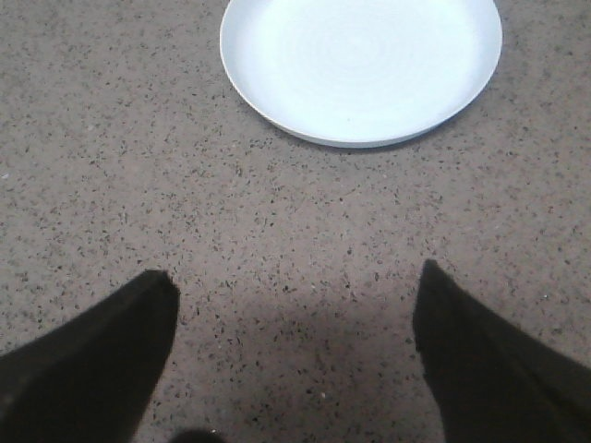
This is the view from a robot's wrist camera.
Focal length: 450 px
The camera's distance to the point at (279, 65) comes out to 32.0 cm.
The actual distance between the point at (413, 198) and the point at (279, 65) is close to 13.6 cm.
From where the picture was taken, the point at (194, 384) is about 22.7 cm away.
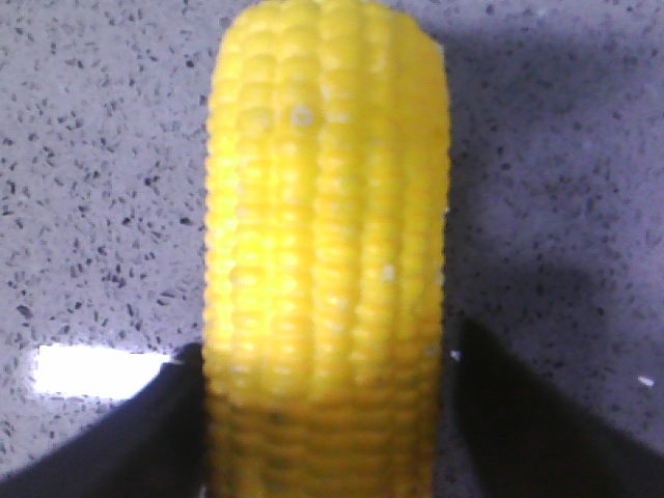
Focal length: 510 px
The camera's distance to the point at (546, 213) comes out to 13.5 cm.
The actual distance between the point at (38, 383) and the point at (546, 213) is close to 14.1 cm.
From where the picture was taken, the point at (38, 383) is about 13.7 cm away.
